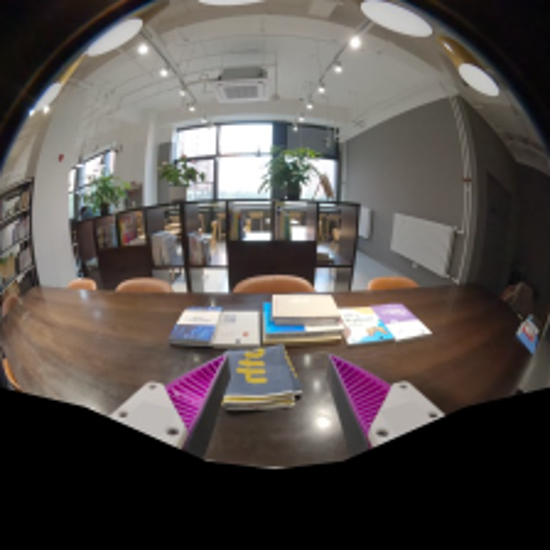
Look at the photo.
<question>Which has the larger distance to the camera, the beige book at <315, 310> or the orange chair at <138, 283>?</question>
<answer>I think the orange chair.</answer>
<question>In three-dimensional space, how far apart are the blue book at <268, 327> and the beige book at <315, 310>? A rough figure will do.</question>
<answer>Around 17 cm, point to point.</answer>
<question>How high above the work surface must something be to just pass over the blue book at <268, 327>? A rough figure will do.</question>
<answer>It reaches 5 cm.</answer>
